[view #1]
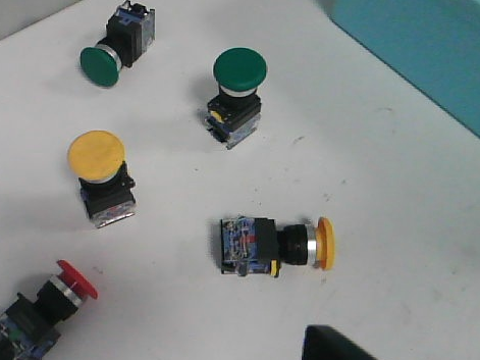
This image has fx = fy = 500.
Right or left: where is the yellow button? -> left
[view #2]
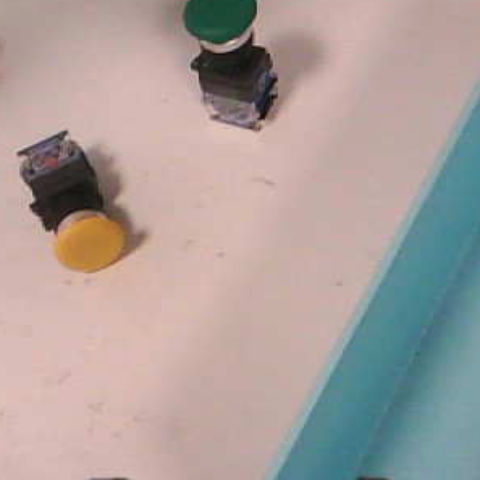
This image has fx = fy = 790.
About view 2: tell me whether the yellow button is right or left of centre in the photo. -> left
